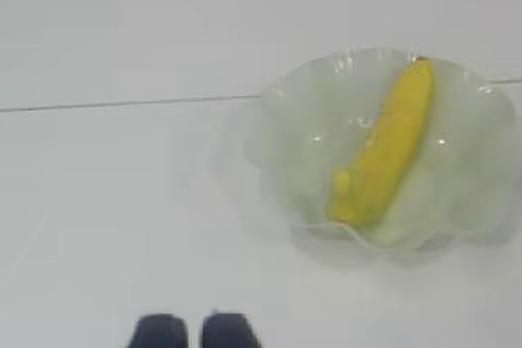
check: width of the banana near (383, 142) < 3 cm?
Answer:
No
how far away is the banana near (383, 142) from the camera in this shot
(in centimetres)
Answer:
70.1 cm
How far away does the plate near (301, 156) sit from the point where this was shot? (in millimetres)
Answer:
738 mm
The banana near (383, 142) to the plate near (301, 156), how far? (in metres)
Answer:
0.070 m
